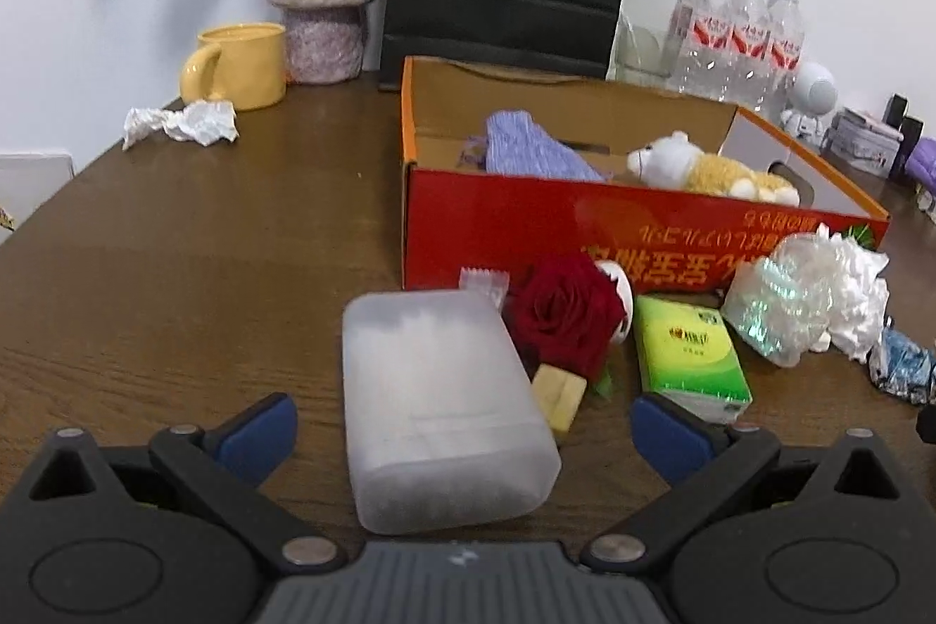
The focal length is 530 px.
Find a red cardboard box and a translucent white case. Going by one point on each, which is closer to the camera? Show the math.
Red cardboard box: at (609, 226), depth ≈ 25.4 cm
Translucent white case: at (439, 401), depth ≈ 16.2 cm
Comparison: 16.2 < 25.4
Closer to the camera: translucent white case
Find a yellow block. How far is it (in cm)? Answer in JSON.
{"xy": [559, 395], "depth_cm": 20.6}
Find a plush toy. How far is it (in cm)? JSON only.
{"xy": [708, 167], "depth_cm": 32.9}
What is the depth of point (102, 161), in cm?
36.9
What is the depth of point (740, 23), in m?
0.569
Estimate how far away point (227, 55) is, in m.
0.442
